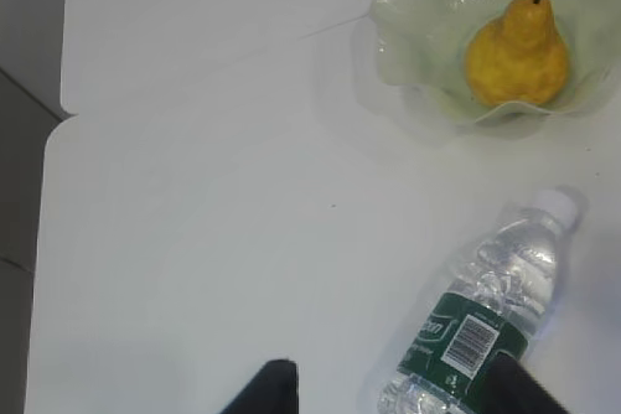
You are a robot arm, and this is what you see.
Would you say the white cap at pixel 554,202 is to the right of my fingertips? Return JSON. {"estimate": true}
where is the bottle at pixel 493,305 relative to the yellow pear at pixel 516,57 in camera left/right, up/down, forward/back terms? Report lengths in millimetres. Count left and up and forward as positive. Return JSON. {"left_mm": 29, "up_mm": -165, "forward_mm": -71}
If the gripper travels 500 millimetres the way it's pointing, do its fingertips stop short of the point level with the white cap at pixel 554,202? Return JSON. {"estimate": false}
